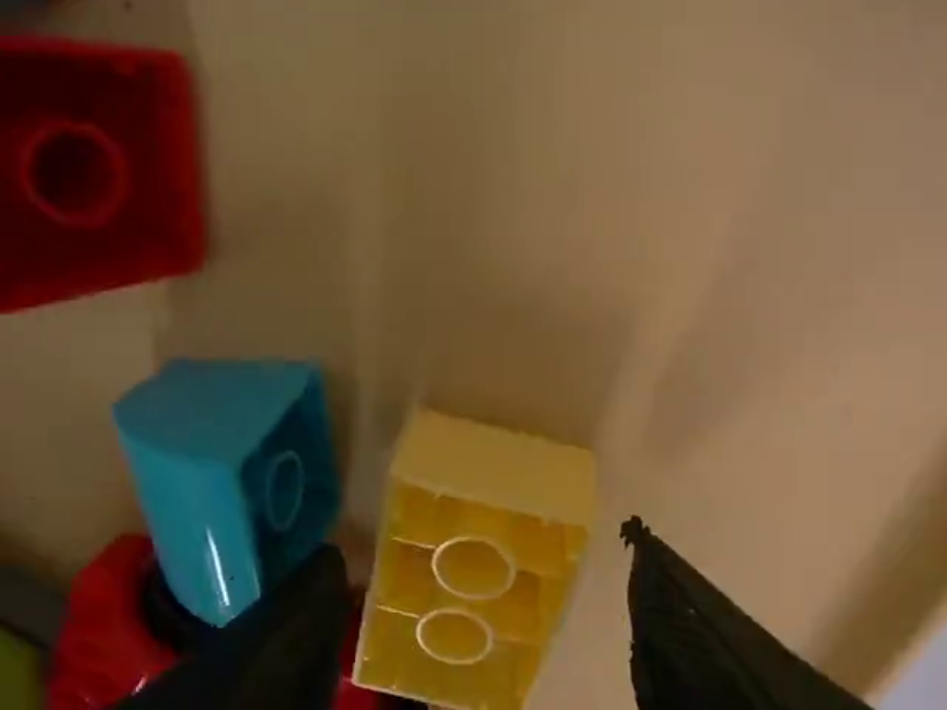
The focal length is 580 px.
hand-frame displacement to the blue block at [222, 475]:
3.8 cm left, 2.2 cm up and 0.4 cm back
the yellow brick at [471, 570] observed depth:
9.4 cm
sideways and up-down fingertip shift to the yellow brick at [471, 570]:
0.3 cm left and 0.1 cm up
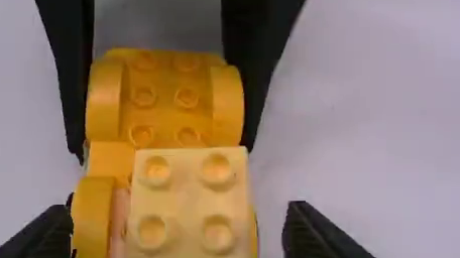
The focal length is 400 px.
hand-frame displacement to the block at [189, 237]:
0.2 cm right, 0.9 cm down and 0.5 cm forward
